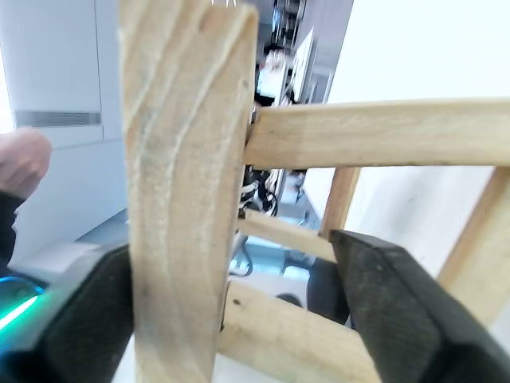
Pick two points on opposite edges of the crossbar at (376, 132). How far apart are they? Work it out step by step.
True size: about 2.0 cm
Endpoints: (376, 102), (377, 165)
Apparent size = sqrt((377 - 376)^2 + (165 - 102)^2) = 63 px
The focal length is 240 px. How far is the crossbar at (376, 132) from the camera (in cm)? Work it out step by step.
Distance from the camera = focal length * true size / apparent size = 240 * 2.0 / 63 = 7.6 cm
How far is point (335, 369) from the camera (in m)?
0.107
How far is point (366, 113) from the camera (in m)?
0.079
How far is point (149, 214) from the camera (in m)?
0.069
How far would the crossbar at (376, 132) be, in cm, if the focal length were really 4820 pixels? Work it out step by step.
Distance from the camera = focal length * true size / apparent size = 4820 * 2.0 / 63 = 153.0 cm
